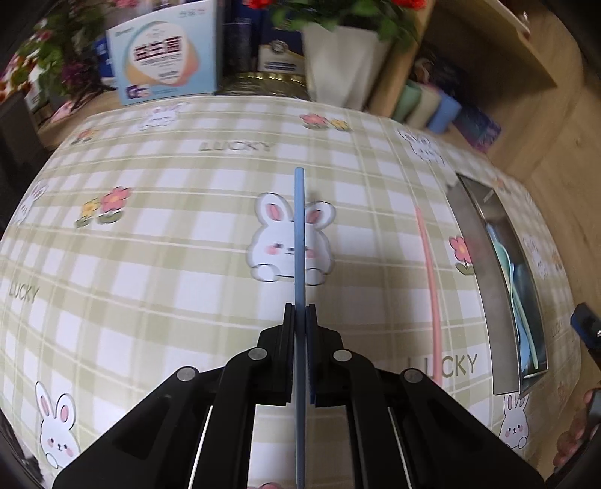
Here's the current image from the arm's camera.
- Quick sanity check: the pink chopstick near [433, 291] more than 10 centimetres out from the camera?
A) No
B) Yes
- B
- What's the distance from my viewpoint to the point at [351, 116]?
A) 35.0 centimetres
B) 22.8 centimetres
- A
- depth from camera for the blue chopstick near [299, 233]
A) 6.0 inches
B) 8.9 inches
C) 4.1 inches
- A
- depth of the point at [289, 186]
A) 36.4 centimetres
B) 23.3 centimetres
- B
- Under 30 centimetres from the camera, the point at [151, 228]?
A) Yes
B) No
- A
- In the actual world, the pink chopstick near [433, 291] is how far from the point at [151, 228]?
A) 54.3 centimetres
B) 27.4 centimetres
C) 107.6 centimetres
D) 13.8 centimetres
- B
